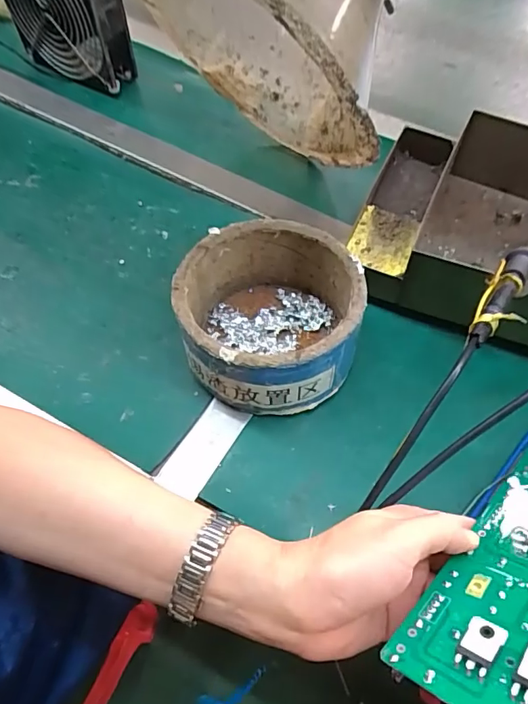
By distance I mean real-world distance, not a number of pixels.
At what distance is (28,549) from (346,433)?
206mm

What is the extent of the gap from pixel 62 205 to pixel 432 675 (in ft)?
1.478

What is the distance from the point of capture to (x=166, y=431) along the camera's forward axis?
0.337m

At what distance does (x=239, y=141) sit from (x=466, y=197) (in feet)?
0.739

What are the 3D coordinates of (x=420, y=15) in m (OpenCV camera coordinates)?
(0.206, -0.433, 0.692)

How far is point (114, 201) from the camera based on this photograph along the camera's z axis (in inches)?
18.37

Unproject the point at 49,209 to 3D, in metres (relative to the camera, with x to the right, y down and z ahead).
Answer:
(-0.184, -0.119, 0.454)

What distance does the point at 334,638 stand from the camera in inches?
8.55

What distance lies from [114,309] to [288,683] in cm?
83.1

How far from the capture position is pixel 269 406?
0.324 metres

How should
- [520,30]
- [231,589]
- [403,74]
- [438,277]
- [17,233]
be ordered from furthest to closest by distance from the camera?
[520,30] > [403,74] > [17,233] > [438,277] > [231,589]

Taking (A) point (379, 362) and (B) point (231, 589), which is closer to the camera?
(B) point (231, 589)

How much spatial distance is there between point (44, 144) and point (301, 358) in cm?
37.8

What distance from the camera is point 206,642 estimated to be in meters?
0.908

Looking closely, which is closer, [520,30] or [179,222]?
[179,222]

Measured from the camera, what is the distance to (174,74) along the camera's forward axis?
57.3cm

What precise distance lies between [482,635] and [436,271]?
22.7 centimetres

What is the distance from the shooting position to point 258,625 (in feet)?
0.723

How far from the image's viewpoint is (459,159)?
44.9 centimetres

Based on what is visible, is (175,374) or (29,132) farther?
(29,132)

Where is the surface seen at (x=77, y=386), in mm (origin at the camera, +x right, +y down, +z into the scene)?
(-132, 27, 357)

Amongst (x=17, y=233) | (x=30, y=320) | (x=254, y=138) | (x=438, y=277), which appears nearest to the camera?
(x=438, y=277)

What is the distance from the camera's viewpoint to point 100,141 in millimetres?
508
